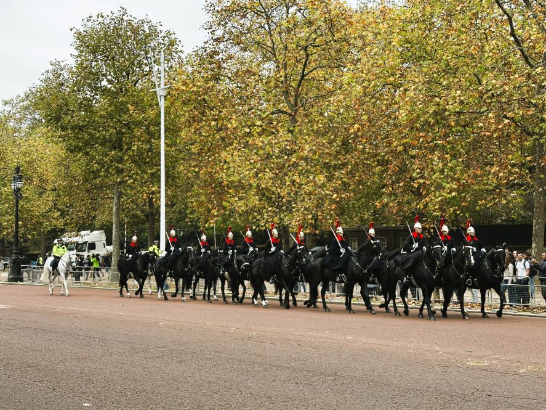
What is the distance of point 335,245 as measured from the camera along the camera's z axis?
2042 cm

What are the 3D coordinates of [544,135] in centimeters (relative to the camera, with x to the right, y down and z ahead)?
(925, -237, 2370)

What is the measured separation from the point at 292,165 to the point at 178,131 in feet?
39.8

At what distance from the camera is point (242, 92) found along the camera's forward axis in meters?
32.2

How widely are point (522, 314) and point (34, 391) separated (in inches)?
579

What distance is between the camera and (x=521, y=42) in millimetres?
23891

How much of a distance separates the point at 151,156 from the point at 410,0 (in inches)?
697

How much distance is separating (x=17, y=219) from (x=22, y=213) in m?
15.6

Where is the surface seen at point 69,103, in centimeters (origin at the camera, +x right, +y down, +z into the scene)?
(-1139, -564, 3891)

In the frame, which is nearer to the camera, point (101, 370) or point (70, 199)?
point (101, 370)

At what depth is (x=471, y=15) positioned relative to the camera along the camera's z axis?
78.0 ft

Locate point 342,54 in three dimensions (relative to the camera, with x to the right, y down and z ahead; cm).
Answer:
(322, -695, 3219)

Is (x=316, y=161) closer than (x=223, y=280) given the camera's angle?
No

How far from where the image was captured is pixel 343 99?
27.2m

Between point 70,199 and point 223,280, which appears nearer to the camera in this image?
point 223,280

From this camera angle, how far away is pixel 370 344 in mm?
12266

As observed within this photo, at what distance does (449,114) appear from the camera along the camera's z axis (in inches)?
951

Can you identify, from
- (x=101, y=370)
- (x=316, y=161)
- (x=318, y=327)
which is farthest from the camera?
(x=316, y=161)

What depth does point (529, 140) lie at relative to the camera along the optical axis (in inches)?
972

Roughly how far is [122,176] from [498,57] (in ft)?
72.5

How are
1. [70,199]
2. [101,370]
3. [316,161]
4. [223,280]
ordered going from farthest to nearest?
1. [70,199]
2. [316,161]
3. [223,280]
4. [101,370]

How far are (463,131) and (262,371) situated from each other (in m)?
19.0

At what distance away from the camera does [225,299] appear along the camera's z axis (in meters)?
24.8
